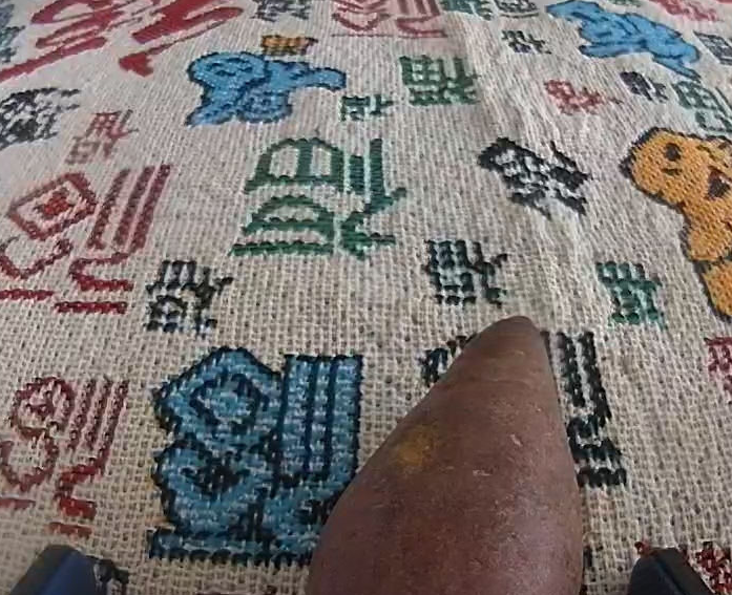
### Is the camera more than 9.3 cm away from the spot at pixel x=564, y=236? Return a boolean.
True

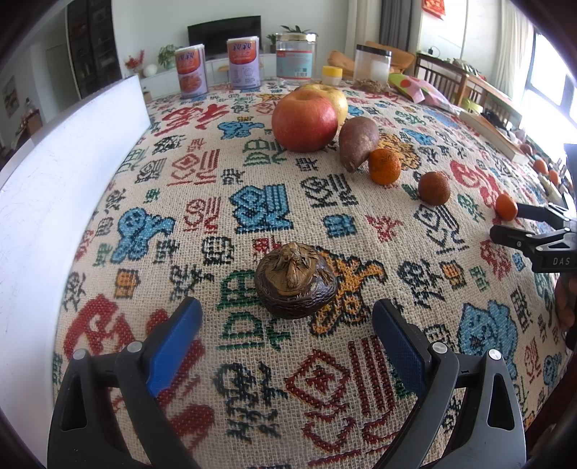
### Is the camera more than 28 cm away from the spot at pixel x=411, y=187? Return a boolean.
False

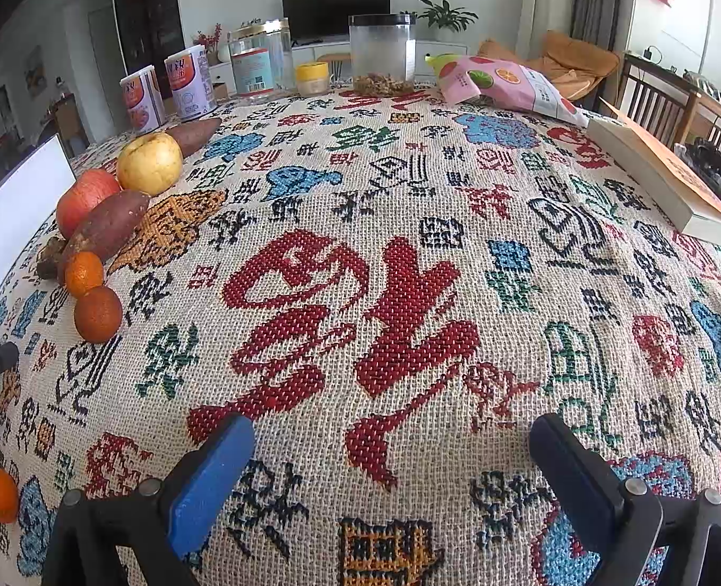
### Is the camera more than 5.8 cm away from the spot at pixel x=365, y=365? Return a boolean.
True

